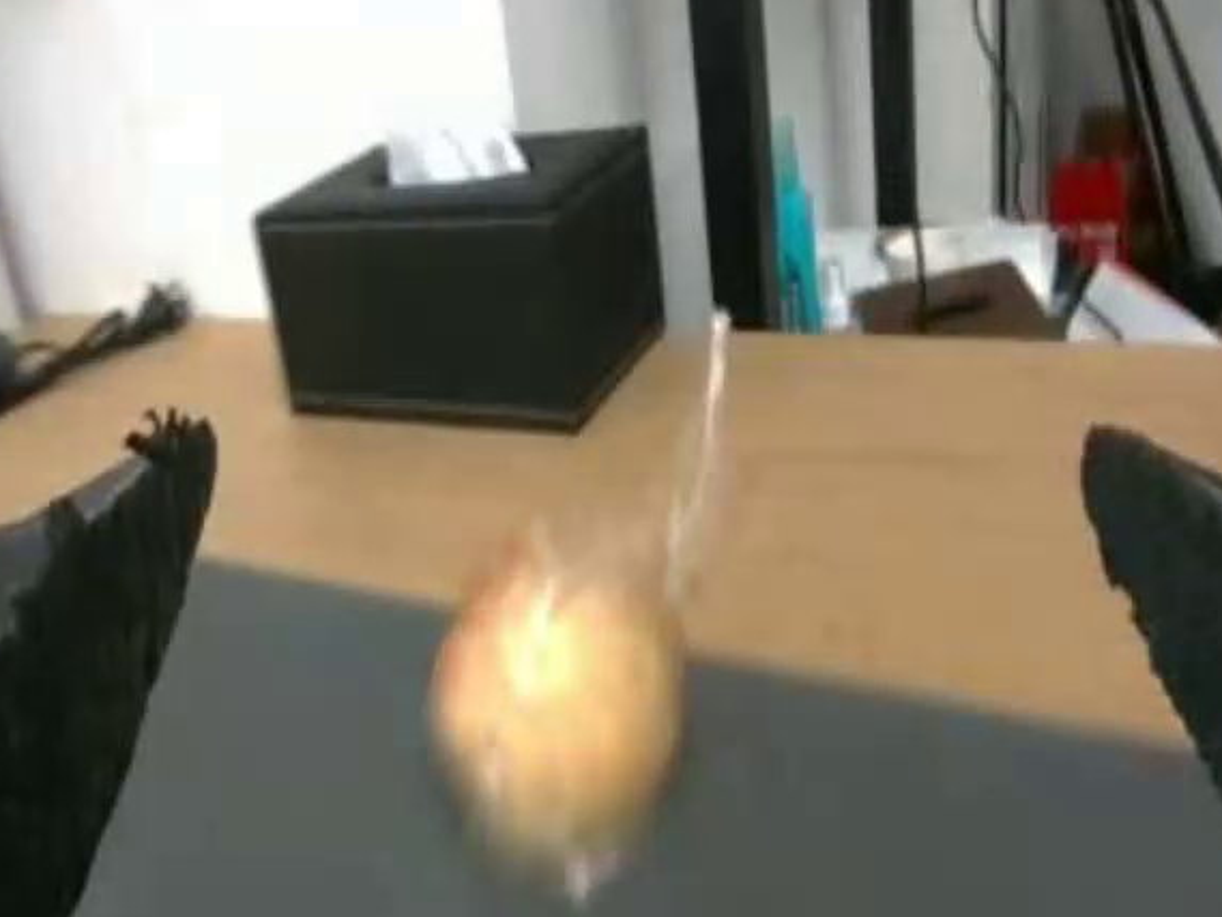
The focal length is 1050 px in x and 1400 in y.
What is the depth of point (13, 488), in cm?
62.9
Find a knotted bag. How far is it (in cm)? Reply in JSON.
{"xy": [559, 716], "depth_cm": 30.7}
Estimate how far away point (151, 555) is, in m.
0.112
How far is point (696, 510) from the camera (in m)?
0.461
